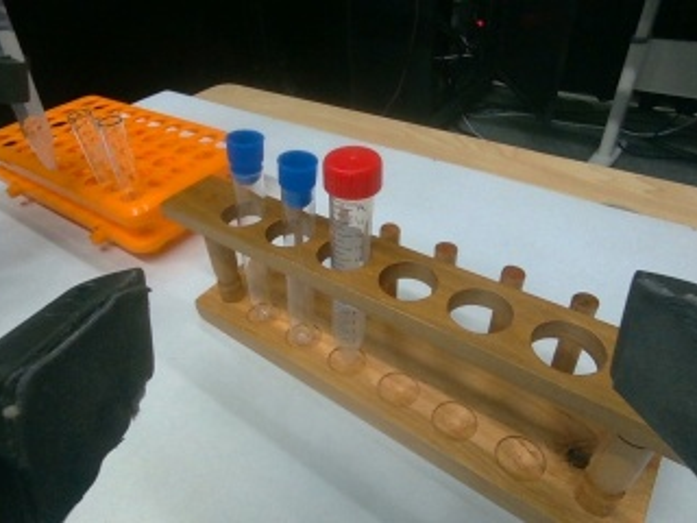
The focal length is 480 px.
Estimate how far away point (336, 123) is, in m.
0.552
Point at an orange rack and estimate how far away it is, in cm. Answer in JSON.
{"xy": [177, 147], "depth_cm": 38.0}
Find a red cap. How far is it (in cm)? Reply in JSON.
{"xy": [351, 162], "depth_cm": 16.2}
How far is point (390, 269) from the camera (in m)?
0.191
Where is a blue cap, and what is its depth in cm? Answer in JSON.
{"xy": [297, 160], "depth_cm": 18.8}
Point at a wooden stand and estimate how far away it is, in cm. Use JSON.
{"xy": [528, 428], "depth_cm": 20.6}
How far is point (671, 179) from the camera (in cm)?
147.3
